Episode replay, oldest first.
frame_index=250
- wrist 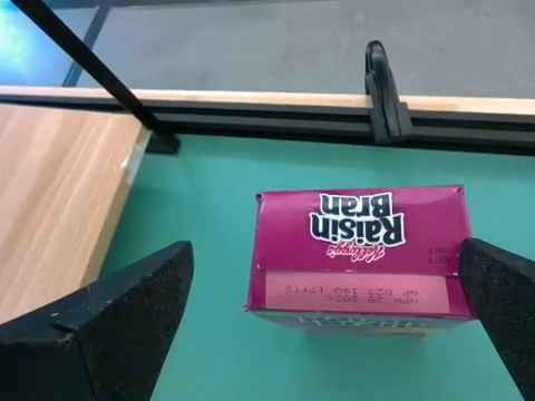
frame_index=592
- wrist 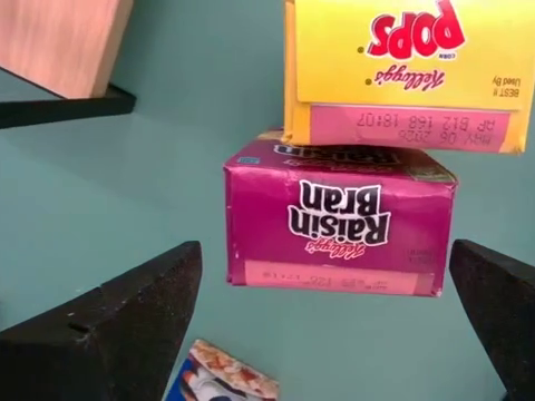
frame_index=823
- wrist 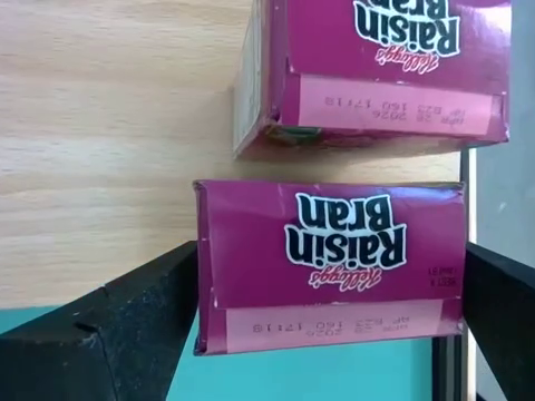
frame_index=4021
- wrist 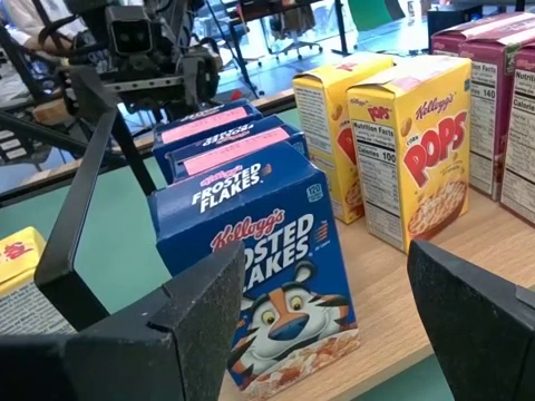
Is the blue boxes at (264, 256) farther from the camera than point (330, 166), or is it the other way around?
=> point (330, 166)
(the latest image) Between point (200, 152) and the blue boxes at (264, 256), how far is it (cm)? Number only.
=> 7.2
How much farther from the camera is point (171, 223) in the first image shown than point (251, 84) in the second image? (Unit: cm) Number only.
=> 4.9
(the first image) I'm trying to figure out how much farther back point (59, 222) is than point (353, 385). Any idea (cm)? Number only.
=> 7.7
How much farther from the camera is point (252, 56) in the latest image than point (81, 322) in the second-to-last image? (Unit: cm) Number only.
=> 334.3
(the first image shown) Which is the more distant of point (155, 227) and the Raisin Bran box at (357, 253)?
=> point (155, 227)
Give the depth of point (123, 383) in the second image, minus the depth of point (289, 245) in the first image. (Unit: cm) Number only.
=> -3.5
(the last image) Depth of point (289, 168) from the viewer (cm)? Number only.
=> 15.4
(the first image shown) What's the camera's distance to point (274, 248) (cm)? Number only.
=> 10.7
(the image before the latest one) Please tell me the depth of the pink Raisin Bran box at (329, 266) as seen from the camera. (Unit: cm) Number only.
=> 8.7
